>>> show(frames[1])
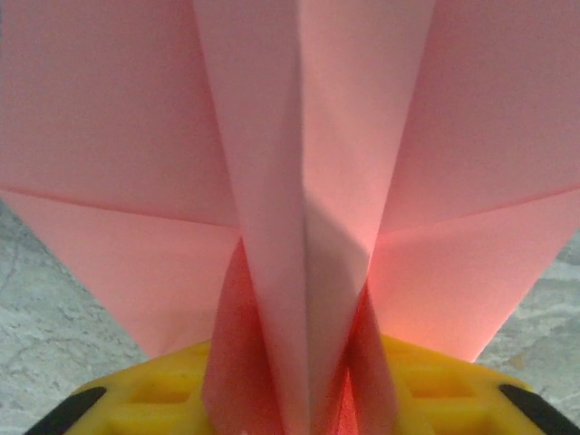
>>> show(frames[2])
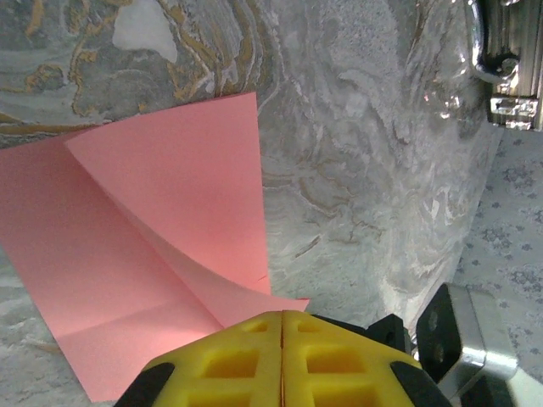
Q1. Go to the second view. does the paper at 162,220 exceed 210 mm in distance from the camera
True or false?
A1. false

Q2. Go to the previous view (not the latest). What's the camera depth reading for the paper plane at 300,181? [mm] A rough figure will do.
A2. 57 mm

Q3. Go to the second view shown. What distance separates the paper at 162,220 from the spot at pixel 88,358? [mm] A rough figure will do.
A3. 59 mm

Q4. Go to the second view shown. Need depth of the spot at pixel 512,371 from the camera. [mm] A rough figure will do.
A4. 130 mm

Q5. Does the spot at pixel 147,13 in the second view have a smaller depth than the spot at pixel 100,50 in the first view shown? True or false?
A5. false

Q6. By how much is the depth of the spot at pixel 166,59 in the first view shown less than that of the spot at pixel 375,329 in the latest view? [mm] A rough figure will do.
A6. 148 mm

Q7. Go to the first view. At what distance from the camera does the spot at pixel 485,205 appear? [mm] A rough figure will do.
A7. 78 mm

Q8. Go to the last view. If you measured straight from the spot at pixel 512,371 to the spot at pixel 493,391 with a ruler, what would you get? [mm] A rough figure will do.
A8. 11 mm

